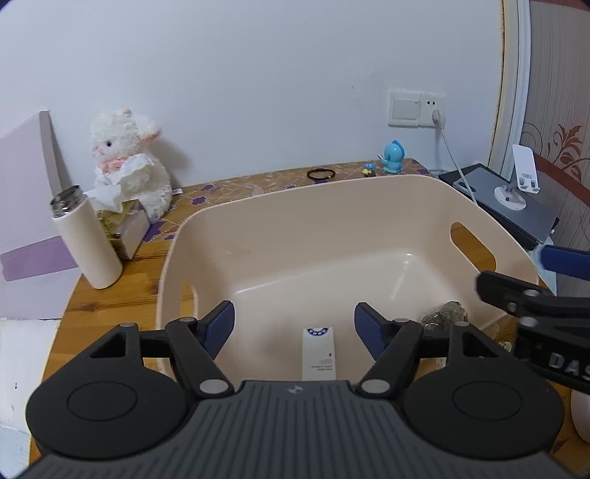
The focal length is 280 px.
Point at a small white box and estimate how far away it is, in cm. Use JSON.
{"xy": [319, 354], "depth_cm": 26.1}
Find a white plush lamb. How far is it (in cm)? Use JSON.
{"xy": [127, 162], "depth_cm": 41.5}
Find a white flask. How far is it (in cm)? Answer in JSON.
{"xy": [87, 240], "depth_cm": 30.3}
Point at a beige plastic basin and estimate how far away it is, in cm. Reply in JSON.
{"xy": [280, 206], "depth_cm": 29.1}
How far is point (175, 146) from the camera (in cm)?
53.5
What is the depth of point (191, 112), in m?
0.497
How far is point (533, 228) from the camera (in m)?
0.455
